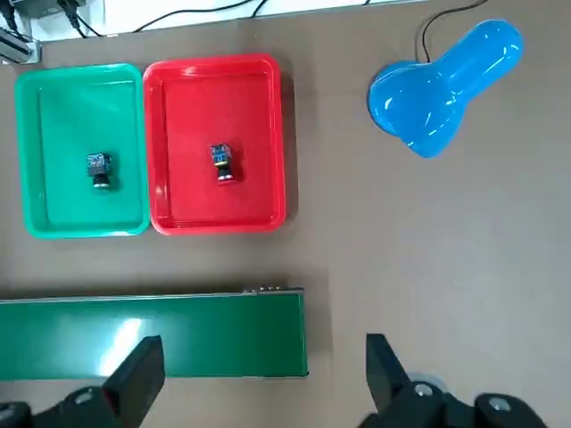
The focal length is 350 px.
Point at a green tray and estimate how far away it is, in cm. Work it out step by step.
Location: (53, 201)
Edge pixels: (76, 67), (87, 237)
Apparent span = sqrt((87 - 76)^2 + (237 - 67)^2) = 170 px
Actual span: about 33.1 cm
Depth = focal length * actual span / apparent span = 350 * 33.1 / 170 = 68.1 cm
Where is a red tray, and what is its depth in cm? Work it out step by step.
Location: (255, 206)
Edge pixels: (213, 57), (223, 233)
Apparent span = sqrt((223 - 213)^2 + (233 - 57)^2) = 176 px
Actual span: about 32.9 cm
Depth = focal length * actual span / apparent span = 350 * 32.9 / 176 = 65.4 cm
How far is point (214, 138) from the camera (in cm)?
67.8
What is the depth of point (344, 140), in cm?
66.1
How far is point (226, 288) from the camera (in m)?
0.69
